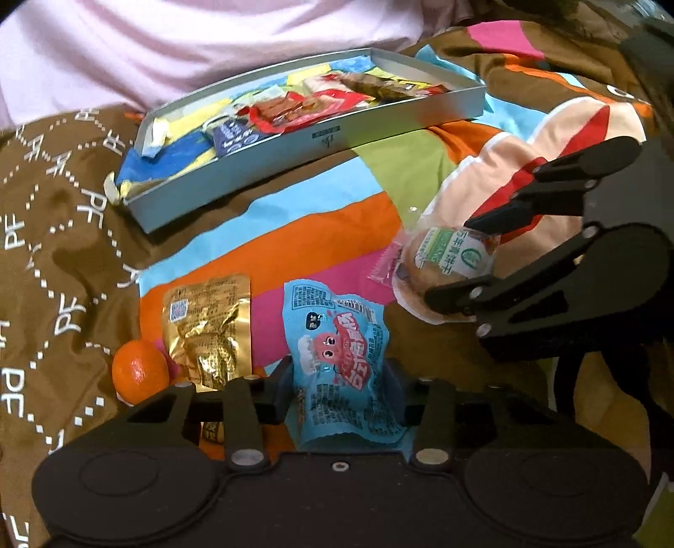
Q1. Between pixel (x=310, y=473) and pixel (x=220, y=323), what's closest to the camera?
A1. pixel (x=310, y=473)

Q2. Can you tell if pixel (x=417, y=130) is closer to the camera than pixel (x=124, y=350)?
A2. nope

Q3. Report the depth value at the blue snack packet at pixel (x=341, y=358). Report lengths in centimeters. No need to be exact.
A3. around 14 cm

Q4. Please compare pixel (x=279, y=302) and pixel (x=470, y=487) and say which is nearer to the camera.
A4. pixel (x=470, y=487)

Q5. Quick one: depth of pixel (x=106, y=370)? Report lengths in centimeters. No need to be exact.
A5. around 14 cm

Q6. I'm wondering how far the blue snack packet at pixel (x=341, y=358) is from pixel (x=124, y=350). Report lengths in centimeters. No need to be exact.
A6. around 12 cm

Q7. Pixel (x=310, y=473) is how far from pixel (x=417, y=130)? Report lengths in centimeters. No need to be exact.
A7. around 28 cm

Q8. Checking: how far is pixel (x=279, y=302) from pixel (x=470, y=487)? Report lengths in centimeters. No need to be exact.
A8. around 15 cm

